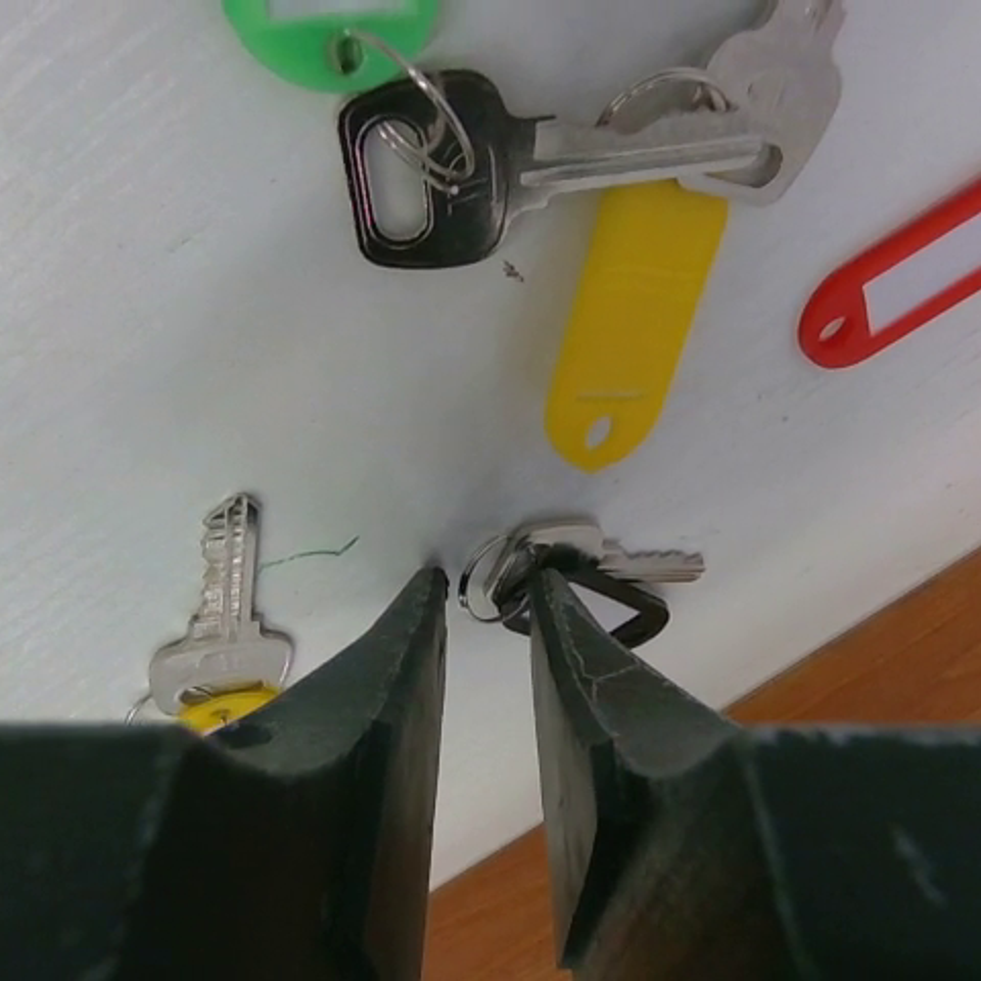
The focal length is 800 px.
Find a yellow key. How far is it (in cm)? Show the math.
Position in the image: (659, 234)
Edges: (590, 471), (672, 182)
Size in pixels = sqrt((672 - 590)^2 + (471 - 182)^2) = 300 px
True size ≈ 4.4 cm
Distance = focal length * true size / size in pixels = 800 * 4.4 / 300 = 11.7 cm
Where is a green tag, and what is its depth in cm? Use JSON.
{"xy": [297, 39], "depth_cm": 8.1}
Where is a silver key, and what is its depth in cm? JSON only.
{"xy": [227, 652], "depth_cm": 14.2}
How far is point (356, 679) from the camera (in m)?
0.091
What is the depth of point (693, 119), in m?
0.099
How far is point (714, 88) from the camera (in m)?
0.098
